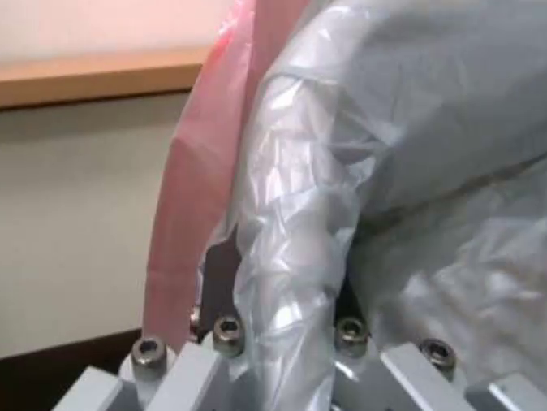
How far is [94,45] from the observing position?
561 millimetres

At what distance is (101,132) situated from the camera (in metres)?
0.266

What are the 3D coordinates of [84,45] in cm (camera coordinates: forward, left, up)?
(55.7, 27.5, 17.4)

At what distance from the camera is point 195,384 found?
0.079 m

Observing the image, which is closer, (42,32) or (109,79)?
(109,79)

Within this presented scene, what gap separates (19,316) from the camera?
0.272 m

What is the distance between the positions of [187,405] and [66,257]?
0.244 metres

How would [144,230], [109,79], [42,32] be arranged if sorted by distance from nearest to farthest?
[109,79]
[144,230]
[42,32]

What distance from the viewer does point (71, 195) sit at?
0.882ft

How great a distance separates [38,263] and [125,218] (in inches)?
2.63

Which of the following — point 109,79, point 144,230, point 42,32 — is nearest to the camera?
point 109,79

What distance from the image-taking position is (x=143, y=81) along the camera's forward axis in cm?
25.5

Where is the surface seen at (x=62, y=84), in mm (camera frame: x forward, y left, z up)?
(237, 132, 57)

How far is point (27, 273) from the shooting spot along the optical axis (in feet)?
0.881

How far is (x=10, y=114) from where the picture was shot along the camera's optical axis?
0.243 m

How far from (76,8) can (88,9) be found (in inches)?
0.61

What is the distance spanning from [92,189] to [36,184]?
0.037 metres

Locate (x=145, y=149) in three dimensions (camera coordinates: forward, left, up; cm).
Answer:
(28.1, 9.3, 3.1)

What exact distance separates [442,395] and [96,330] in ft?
0.919

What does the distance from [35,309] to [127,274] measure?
0.070 m

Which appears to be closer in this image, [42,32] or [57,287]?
[57,287]

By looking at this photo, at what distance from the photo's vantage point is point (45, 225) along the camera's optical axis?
26.6cm

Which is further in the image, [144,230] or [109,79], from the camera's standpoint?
[144,230]
